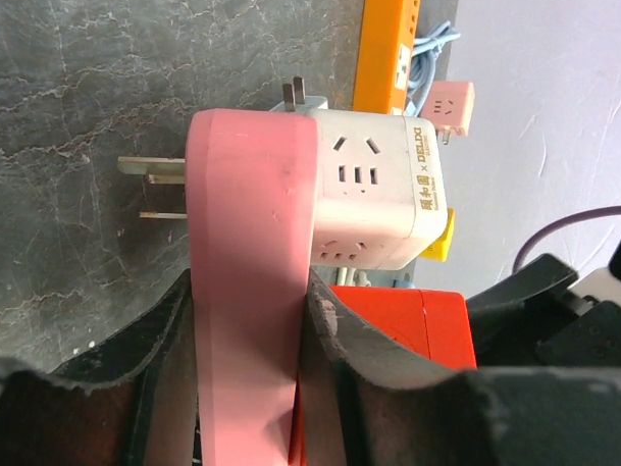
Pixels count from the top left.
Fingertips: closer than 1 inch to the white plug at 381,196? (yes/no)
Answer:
No.
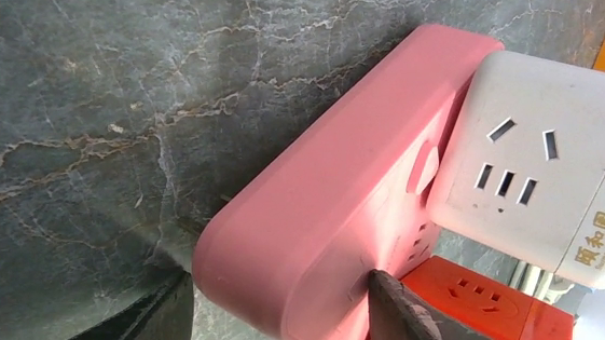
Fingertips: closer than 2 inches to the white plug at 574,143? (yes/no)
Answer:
No.
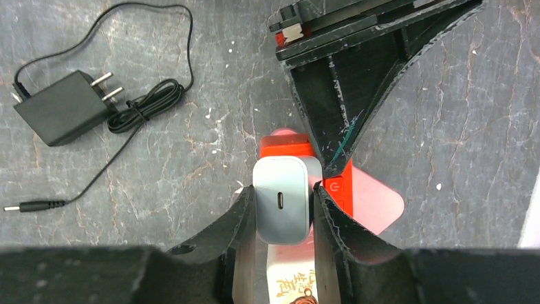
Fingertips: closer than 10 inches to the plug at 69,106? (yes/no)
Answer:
Yes.
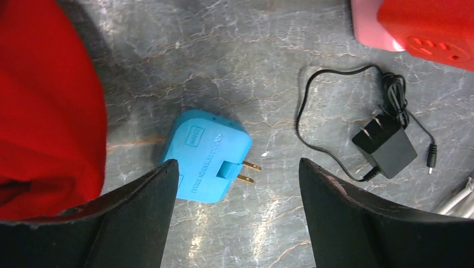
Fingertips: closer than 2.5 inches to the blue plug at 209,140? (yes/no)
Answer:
Yes.
